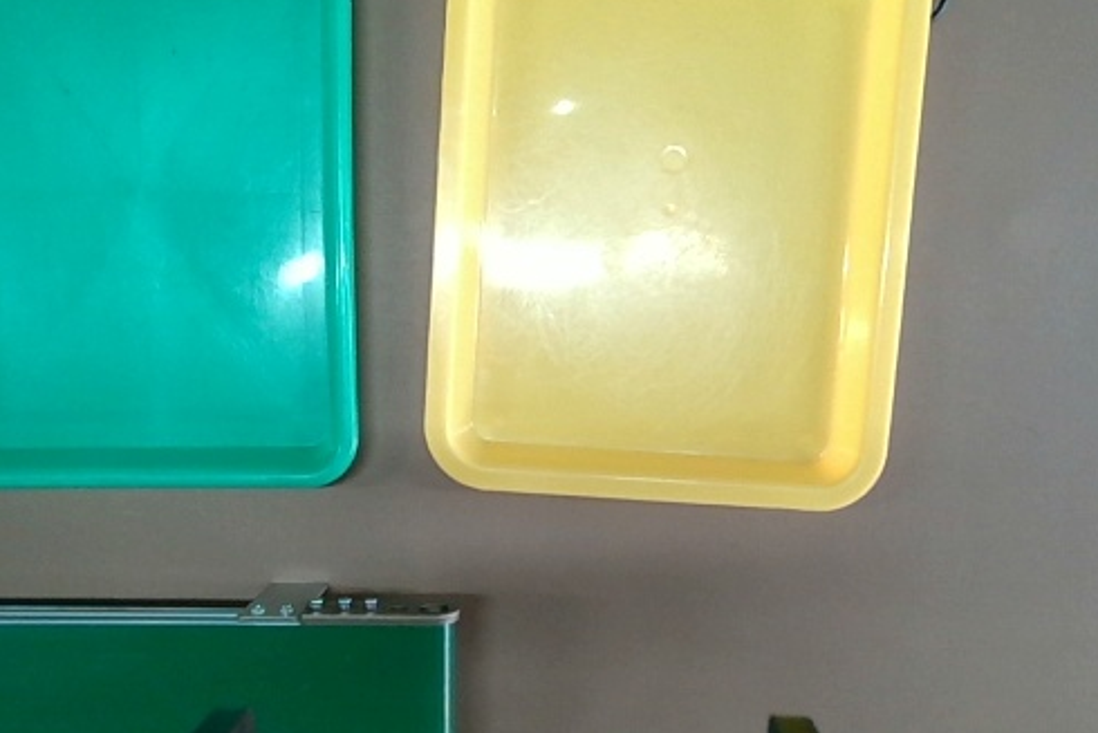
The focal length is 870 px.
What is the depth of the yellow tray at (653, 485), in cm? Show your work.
Actual size: about 26.3 cm
Edges: (438, 180), (910, 211)
Size in the image = sqrt((910 - 438)^2 + (211 - 180)^2) = 473 px
Depth = focal length * actual size / size in the image = 870 * 26.3 / 473 = 48.4 cm
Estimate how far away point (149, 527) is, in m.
0.518
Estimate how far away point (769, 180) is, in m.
0.508
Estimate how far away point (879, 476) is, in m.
0.527
